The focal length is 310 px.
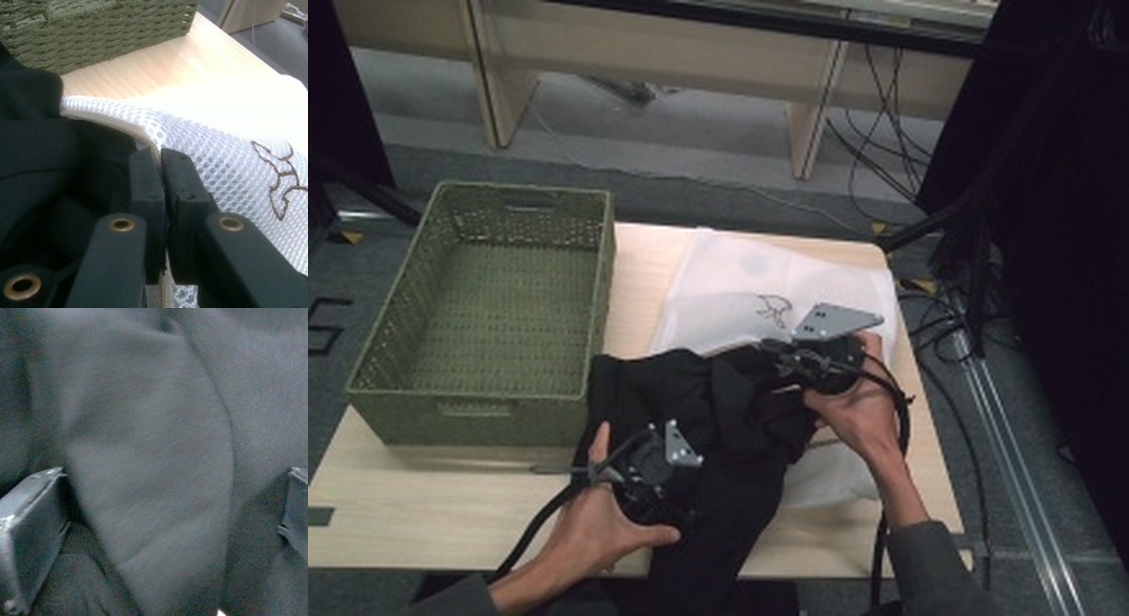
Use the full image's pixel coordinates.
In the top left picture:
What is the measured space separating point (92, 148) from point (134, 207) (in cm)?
7.1

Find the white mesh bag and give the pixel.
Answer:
[254,159]

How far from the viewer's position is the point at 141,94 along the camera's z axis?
0.358 metres

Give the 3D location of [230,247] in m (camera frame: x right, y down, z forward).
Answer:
(0.015, 0.018, 0.062)

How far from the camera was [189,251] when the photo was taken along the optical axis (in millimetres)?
77

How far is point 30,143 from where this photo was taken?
4.79 inches

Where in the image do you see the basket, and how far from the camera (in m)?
[75, 17], 0.301 m

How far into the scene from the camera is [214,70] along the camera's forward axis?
421 mm

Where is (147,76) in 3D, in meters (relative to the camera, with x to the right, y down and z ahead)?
(-0.009, -0.095, 0.379)

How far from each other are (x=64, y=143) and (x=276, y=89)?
361 millimetres

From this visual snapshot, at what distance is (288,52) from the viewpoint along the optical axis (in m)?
1.823

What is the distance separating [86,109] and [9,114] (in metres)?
0.035

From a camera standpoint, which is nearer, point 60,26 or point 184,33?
point 60,26

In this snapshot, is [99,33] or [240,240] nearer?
[240,240]

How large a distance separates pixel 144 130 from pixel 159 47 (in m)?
0.334

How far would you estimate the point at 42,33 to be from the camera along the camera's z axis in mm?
288

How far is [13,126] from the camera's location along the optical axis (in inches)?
4.75

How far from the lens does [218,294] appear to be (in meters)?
0.062

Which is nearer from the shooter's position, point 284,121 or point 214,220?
point 214,220
